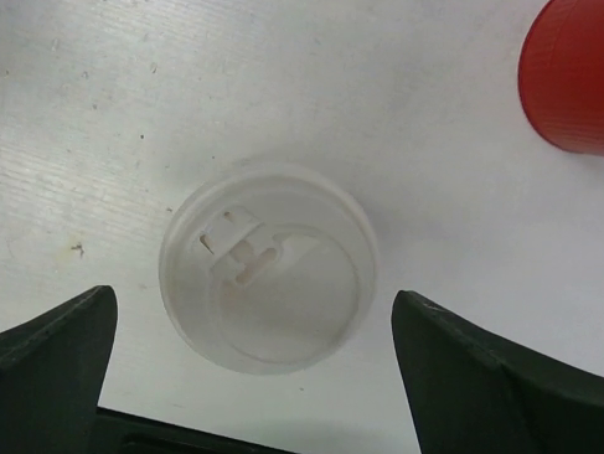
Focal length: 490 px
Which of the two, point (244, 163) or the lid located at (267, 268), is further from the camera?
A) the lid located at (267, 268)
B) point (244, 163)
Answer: B) point (244, 163)
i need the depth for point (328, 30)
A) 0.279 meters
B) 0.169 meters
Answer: A) 0.279 meters
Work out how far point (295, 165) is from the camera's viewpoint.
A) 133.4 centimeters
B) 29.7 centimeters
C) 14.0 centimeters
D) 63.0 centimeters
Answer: B) 29.7 centimeters
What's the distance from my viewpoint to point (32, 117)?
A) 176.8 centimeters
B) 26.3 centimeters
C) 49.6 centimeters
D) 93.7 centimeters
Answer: B) 26.3 centimeters
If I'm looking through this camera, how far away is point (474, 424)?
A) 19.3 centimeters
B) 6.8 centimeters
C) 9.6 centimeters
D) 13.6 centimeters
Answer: C) 9.6 centimeters
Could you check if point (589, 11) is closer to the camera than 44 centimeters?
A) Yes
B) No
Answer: A) Yes
